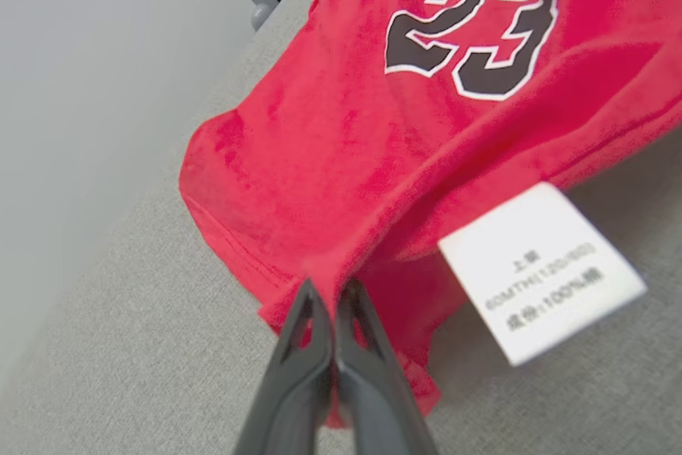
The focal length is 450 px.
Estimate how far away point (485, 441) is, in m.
0.162
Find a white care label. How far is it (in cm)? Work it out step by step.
Pixel: (539, 274)
Opposite edges: (475, 307), (601, 233)
Apparent span = sqrt((601 - 475)^2 + (307 - 233)^2) = 146 px
Real span ≈ 2.8 cm
Distance = focal length * real span / apparent span = 450 * 2.8 / 146 = 8.6 cm
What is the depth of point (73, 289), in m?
0.389
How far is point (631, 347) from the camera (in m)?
0.149
